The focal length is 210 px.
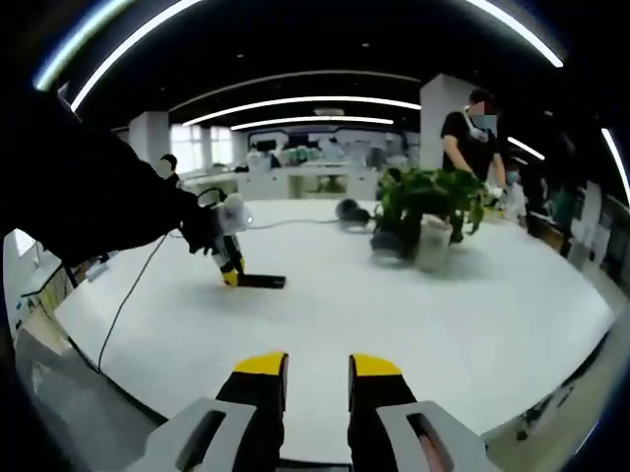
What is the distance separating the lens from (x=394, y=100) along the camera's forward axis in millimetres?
3133

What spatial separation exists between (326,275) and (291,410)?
0.323 metres

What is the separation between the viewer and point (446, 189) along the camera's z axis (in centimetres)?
44.9

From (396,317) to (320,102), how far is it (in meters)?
4.744

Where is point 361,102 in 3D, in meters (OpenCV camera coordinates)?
(0.986, -3.219, 3.520)

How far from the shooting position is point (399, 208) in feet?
1.797

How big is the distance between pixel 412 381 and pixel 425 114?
3.650 meters

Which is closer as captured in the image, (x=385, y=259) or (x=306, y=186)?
(x=385, y=259)

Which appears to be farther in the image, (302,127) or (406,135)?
(302,127)

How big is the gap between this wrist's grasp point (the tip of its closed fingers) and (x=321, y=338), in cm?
21.6

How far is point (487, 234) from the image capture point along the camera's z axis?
0.718 m

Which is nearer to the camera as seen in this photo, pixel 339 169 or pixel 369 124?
pixel 339 169

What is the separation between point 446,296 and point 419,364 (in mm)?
204

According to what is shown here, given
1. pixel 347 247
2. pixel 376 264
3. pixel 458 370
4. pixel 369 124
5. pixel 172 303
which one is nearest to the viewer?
pixel 458 370

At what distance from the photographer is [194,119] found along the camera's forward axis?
10.829 ft

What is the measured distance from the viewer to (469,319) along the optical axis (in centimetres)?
32.6

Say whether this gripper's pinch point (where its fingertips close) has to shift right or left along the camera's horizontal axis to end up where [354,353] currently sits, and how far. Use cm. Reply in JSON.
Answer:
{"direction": "right", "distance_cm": 5.0}

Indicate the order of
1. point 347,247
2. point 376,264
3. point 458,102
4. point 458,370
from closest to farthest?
point 458,370 → point 376,264 → point 347,247 → point 458,102

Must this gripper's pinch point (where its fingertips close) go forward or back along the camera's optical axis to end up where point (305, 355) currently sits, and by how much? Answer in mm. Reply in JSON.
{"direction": "forward", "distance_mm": 166}

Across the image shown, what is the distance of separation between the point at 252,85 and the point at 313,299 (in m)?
4.208

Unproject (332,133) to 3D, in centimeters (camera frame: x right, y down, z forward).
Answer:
(35.1, -253.8, 387.2)

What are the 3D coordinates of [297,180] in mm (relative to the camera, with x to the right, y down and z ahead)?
(-254, -1037, 2838)

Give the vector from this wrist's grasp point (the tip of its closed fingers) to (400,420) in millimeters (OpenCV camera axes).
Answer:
(18, 2, -78)

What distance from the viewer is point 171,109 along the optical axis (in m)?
2.750

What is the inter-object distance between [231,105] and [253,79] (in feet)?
3.182

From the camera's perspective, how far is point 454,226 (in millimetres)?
483

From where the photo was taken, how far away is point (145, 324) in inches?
12.46
